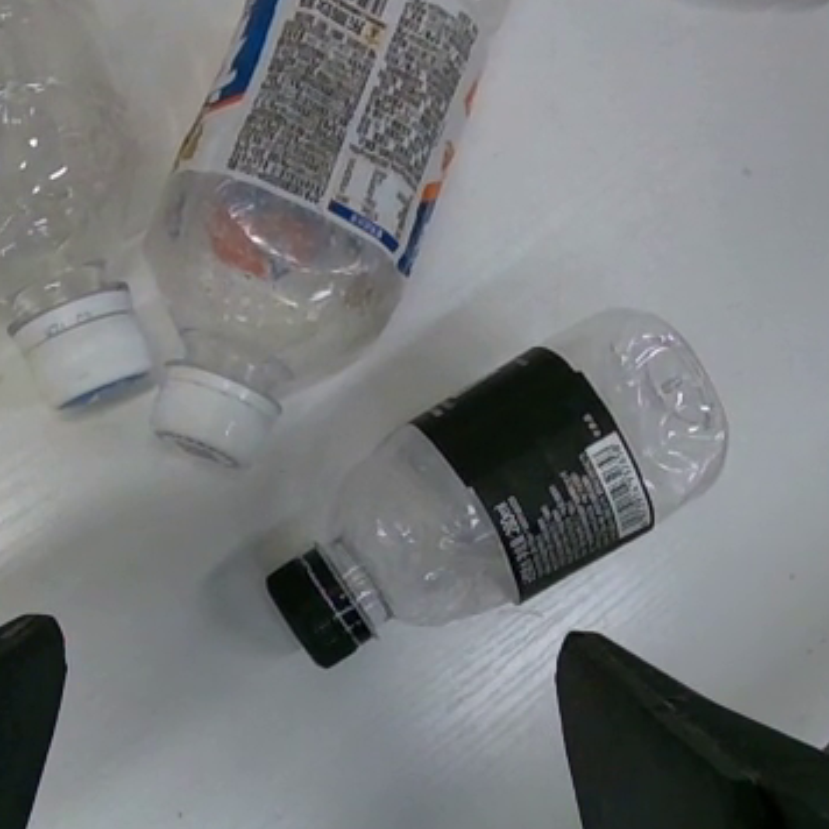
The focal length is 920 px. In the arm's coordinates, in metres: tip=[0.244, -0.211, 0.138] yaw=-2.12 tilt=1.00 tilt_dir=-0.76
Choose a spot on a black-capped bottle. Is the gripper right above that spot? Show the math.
Black-capped bottle: pixel (518, 515)
Spot straight below the gripper: (188, 630)
Error right in the image ≈ 0.076 m
Error up in the image ≈ 0.031 m
Image right, in the arm's axes = (cos(yaw), sin(yaw)) = (cos(-2.12), sin(-2.12)) = (-0.522, -0.853)
Image up, in the arm's axes = (-sin(yaw), cos(yaw)) = (0.853, -0.522)
Move = error right × image right + error up × image up = 0.076 × (-0.522, -0.853) + 0.031 × (0.853, -0.522) = (-0.013, -0.081) m
Target = tip + move = (0.244, -0.211) + (-0.013, -0.081) = (0.231, -0.292) m
Length of the move = √((-0.013)² + (-0.081)²) = 0.082 m
Lined up (within 0.02 m)? 0.082 ≥ 0.02, so no
